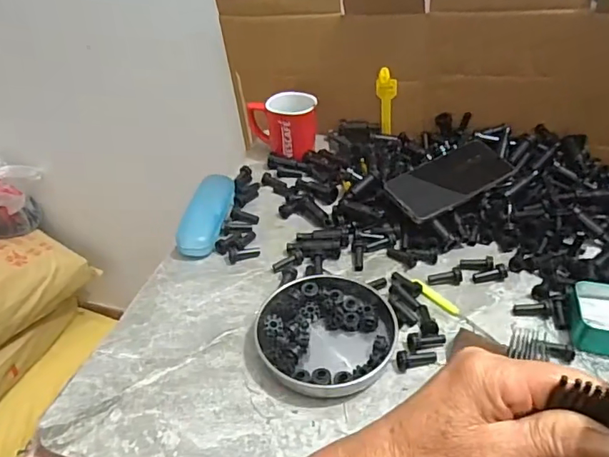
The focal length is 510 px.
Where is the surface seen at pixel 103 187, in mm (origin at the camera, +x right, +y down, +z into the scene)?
(-591, -120, 1490)

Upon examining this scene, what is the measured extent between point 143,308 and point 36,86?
1.12 meters

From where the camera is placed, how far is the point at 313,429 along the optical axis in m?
0.45

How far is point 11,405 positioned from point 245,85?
903mm

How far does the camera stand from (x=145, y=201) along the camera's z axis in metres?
1.57

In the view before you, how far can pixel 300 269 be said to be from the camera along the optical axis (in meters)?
0.60

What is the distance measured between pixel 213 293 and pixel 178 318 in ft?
0.17

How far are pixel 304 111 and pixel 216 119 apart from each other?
0.89m

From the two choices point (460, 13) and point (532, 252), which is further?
point (460, 13)

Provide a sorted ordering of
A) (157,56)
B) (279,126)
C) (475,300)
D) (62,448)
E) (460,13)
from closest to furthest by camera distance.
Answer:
1. (62,448)
2. (475,300)
3. (460,13)
4. (279,126)
5. (157,56)

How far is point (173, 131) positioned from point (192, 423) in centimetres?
124.6

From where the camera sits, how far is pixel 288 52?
0.81m

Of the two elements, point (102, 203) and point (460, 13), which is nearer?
point (460, 13)

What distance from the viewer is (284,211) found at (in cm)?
69.2

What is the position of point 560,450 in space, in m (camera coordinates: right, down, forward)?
(0.116, 0.100, 0.229)

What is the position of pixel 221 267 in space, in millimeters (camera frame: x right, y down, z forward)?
(-101, 47, 619)

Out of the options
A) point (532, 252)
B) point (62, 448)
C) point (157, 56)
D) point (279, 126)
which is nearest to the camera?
point (62, 448)

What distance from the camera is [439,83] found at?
2.595ft

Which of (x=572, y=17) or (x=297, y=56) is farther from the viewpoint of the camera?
(x=297, y=56)

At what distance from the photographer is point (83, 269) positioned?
4.063 ft

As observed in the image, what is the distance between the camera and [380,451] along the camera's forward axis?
0.25 meters

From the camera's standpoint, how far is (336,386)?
1.562 feet

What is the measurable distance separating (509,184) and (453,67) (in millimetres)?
214
